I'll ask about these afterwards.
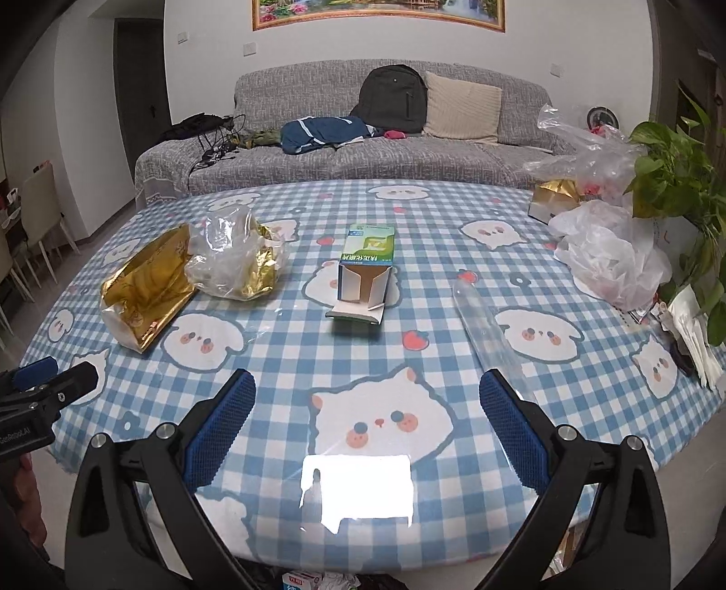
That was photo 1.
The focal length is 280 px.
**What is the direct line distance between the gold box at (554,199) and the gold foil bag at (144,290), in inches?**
24.6 inches.

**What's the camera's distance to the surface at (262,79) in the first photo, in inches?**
46.0 inches.

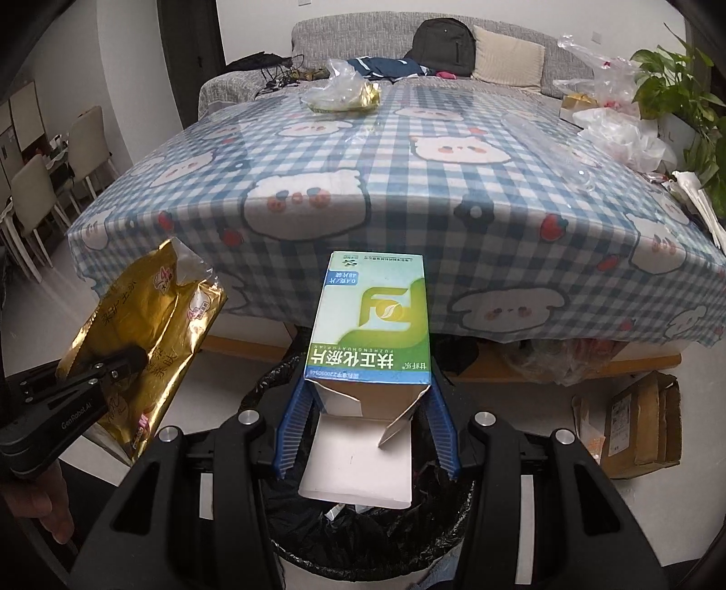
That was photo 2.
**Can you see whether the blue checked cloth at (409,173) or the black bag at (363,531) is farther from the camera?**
The black bag.

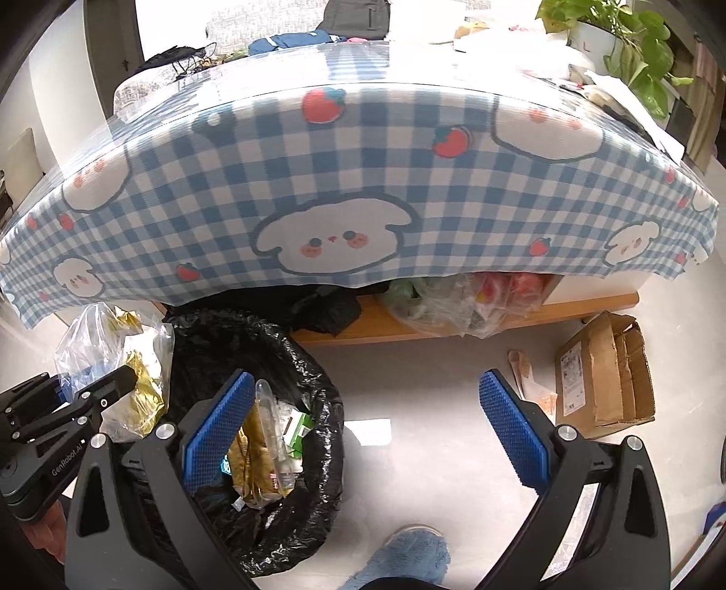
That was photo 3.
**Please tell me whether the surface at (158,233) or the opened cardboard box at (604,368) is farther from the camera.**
The opened cardboard box at (604,368).

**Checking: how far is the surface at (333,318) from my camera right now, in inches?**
14.1 inches.

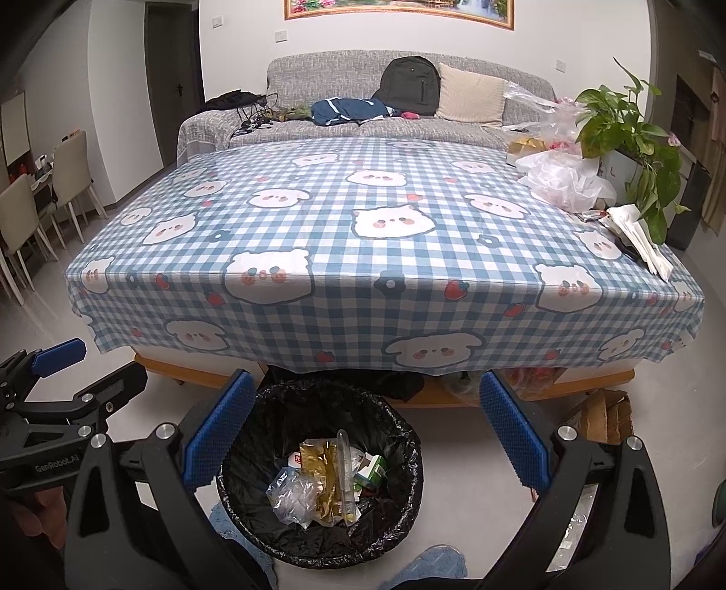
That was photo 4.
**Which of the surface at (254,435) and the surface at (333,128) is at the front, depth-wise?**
The surface at (254,435).

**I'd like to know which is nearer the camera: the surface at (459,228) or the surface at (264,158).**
The surface at (459,228).

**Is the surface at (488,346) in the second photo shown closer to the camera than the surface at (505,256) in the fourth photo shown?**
No.

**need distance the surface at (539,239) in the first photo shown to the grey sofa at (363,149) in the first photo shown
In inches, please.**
31.8 inches.

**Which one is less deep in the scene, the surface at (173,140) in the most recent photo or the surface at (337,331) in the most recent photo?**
The surface at (337,331) in the most recent photo.

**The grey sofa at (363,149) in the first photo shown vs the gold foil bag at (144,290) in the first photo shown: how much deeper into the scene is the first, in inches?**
28.7 inches.

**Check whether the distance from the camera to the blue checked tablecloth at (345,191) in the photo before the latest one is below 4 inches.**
No.

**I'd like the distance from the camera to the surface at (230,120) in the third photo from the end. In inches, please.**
18.0 inches.

